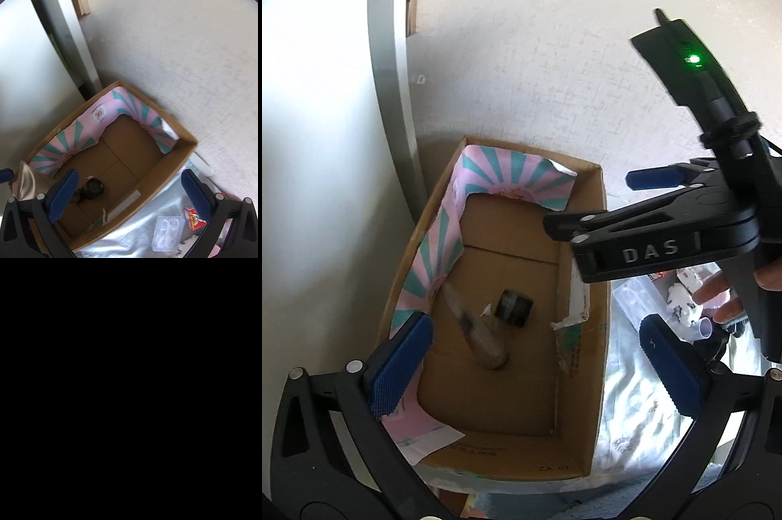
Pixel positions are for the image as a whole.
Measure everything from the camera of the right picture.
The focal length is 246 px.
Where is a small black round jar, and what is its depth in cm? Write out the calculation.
Location: (515, 308)
Edge pixels: (506, 324), (521, 292)
Size in pixels = √((521 − 506)² + (324 − 292)²) = 35 px
True size ≈ 3.8 cm
Depth = focal length × true size / size in pixels = 246 × 3.8 / 35 = 26.7 cm
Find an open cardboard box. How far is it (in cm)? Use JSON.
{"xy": [595, 320], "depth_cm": 19.8}
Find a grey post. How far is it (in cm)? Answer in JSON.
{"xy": [393, 120], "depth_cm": 19.5}
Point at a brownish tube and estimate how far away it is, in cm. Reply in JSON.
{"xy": [477, 330], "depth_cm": 24.7}
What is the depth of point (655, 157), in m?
0.245
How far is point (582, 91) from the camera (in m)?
0.186
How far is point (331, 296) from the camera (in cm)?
15.3
